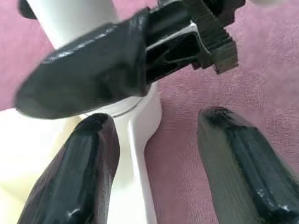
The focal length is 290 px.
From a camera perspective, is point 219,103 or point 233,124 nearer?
point 233,124

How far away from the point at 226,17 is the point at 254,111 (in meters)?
0.12

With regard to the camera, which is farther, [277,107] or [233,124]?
[277,107]

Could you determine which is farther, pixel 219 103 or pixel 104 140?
pixel 219 103

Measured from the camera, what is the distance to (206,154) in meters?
0.10

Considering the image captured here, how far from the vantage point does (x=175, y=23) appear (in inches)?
4.24

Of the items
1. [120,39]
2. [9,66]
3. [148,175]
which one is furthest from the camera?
[9,66]

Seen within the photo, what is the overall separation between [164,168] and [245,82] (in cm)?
10.6

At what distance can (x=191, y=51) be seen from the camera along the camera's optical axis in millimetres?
109

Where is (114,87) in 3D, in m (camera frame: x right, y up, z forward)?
(-0.013, 0.009, 0.107)

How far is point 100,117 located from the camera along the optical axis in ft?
0.29

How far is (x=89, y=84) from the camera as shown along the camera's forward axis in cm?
10.5

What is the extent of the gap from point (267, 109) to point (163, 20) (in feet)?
0.52

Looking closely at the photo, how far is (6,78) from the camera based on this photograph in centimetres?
33.5

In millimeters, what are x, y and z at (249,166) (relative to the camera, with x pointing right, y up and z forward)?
(22, -12, 65)

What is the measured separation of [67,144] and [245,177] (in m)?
0.04

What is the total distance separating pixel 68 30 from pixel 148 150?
0.12 m

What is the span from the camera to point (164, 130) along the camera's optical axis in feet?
0.80

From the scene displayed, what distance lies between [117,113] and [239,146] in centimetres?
12.1

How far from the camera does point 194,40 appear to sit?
106mm

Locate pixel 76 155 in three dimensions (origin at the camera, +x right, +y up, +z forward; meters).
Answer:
(-0.017, -0.010, 0.068)

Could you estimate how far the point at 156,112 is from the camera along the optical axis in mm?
224

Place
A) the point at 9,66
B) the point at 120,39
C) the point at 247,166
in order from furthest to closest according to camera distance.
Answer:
the point at 9,66, the point at 120,39, the point at 247,166
